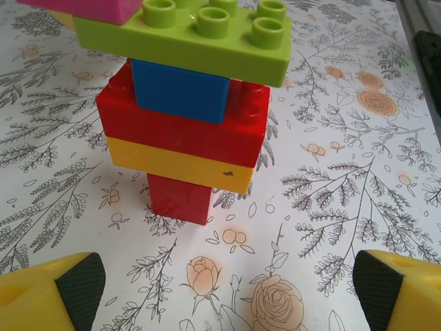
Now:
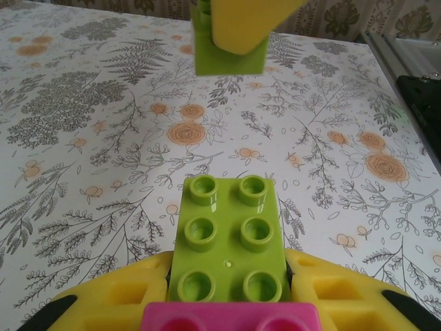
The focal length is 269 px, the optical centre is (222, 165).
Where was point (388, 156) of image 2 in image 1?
[382, 94]
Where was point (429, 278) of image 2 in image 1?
[389, 190]
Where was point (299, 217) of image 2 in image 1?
[275, 125]
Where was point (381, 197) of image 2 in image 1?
[363, 124]
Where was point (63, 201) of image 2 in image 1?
[55, 78]
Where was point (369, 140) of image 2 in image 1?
[367, 79]
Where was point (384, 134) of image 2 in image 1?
[385, 77]
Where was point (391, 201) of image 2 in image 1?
[373, 129]
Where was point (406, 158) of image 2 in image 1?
[401, 99]
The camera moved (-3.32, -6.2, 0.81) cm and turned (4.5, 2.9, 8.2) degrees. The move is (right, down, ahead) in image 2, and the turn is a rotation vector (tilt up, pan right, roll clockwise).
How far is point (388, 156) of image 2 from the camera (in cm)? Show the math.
Same point in image 1: (382, 94)
Lens distortion: small
Without the rotation = (382, 94) rotated by (-4.5, -2.9, -8.2) degrees = (352, 98)
Disparity in y = 98 - 156 = -58 px
Pixels from centre = 98 - 165 = -67 px
Depth = (focal length · move down - pixels from centre · move ahead) / disparity = (269 · (-6.2) - (-67) · 0.81) / (-58) = (-1667.8 - (-54.27)) / (-58) = -1613.53 / (-58) = 27.8 cm
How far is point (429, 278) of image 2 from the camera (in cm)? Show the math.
Same point in image 1: (389, 190)
Lens distortion: small
Without the rotation = (389, 190) rotated by (-4.5, -2.9, -8.2) degrees = (375, 188)
Disparity in y = 188 - 278 = -90 px
Pixels from centre = 188 - 165 = 23 px
Depth = (focal length · move down - pixels from centre · move ahead) / disparity = (269 · (-6.2) - 23 · 0.81) / (-90) = (-1667.8 - 18.63) / (-90) = -1686.43 / (-90) = 18.7 cm
